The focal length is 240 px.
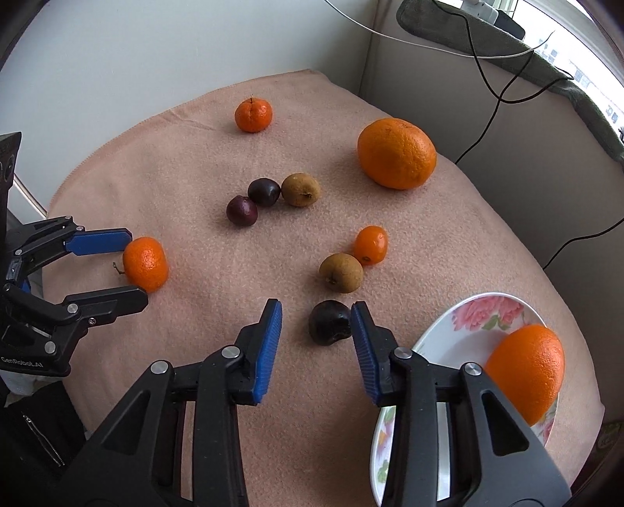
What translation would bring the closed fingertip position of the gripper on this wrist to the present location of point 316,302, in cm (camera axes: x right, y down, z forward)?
(0.1, -0.1, 2.3)

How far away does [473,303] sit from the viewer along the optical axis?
12.5 cm

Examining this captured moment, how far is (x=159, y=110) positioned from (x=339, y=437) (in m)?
0.38

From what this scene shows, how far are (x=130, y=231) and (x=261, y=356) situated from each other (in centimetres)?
16.9

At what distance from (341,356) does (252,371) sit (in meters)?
0.08

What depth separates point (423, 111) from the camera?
1.122ft

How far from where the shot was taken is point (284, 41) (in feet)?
0.84

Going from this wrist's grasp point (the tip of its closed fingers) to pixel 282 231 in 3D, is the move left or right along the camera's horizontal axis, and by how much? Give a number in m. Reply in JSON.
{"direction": "left", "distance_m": 0.024}

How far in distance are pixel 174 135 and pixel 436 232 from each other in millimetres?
293

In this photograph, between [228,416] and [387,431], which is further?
[387,431]

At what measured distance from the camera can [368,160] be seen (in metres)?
0.19

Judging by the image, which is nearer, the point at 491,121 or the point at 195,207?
the point at 195,207

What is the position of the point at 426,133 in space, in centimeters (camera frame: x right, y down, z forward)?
(20.2, -20.3, 36.3)

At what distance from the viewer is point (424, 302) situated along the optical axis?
15.5 centimetres

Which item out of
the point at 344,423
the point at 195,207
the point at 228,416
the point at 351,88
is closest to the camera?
the point at 228,416

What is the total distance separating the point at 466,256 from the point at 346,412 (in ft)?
0.51

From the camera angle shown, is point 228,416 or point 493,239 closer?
point 228,416

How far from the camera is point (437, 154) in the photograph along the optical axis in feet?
0.79

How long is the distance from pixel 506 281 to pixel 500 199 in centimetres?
21.3

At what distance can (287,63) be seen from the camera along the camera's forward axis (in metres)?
0.29

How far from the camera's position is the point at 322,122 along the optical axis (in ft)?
0.81

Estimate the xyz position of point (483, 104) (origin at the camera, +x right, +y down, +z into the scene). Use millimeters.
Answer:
(252, -211, 243)

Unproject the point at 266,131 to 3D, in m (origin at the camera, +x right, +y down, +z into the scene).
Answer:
(-0.051, -0.124, 0.234)

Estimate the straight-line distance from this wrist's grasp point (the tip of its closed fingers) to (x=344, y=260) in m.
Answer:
0.04

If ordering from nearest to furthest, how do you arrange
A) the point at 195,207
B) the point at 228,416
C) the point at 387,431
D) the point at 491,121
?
the point at 228,416 < the point at 387,431 < the point at 195,207 < the point at 491,121

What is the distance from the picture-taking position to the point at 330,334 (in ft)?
0.43

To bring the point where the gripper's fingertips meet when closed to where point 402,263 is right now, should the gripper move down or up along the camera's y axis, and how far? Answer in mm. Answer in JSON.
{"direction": "up", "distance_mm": 24}
